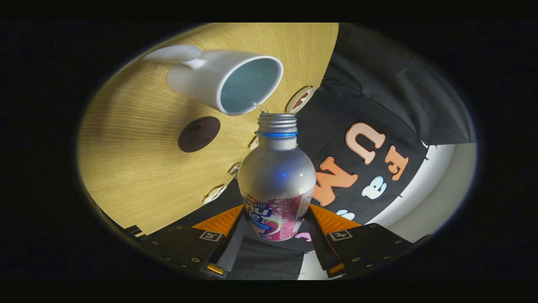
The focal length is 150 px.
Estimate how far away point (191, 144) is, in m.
0.320
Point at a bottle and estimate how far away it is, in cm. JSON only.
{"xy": [276, 181], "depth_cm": 9.5}
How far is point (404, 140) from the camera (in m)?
0.673
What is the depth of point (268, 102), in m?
0.495
